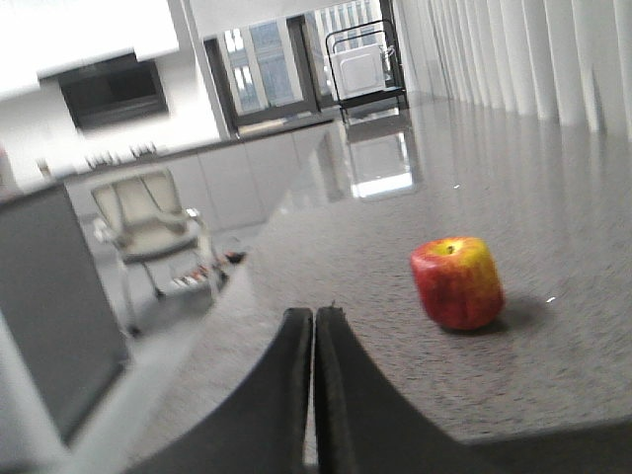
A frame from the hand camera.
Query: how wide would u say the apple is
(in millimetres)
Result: Close to 58 millimetres.
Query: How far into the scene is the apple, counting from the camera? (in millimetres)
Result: Maybe 360 millimetres.
